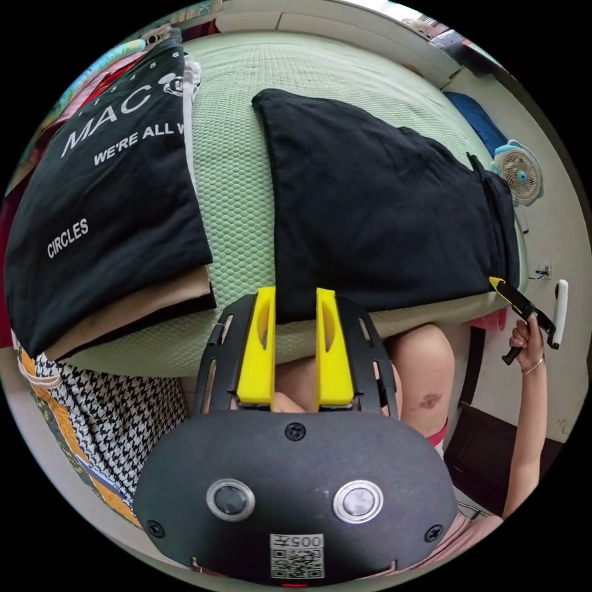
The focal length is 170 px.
camera-to-spot at [298, 294] distance: 167mm
the spot at [177, 406]/the spot at [191, 397] closer to camera: the spot at [177, 406]
distance from camera to the spot at [298, 160]: 151mm
